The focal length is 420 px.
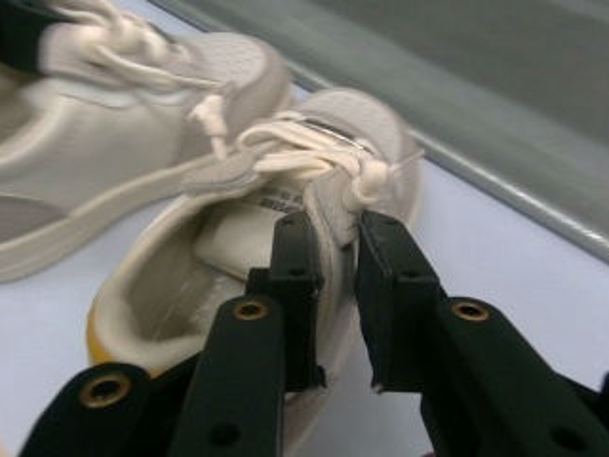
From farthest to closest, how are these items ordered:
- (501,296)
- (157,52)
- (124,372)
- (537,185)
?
(537,185), (501,296), (157,52), (124,372)

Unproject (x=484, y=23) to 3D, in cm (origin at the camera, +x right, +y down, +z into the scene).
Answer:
(12.3, -14.0, 28.5)

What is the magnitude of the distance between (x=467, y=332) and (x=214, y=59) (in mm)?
156

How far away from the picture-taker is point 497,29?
282mm

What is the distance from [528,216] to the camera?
192mm

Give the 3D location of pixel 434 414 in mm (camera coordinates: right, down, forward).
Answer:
(22, 32, 71)

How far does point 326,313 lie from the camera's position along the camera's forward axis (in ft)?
0.316

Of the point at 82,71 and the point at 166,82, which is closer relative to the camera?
the point at 82,71

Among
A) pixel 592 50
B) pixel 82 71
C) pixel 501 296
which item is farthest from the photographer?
pixel 592 50

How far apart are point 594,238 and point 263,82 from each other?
15.9cm

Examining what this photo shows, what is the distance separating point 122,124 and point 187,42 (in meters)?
0.058

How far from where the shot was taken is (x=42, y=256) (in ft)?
0.497

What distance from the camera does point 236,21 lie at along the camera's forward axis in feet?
0.838

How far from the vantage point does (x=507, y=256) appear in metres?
0.179

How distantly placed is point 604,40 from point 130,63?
0.311m

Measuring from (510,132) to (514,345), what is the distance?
0.190 meters

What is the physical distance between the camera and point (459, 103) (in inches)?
9.13

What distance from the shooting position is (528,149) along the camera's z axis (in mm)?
214

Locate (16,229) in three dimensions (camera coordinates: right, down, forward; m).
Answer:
(-0.101, 0.000, 0.141)

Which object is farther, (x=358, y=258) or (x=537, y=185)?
(x=537, y=185)

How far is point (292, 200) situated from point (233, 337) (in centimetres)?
5.4

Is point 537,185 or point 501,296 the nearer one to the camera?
point 501,296

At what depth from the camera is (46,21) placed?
114 millimetres
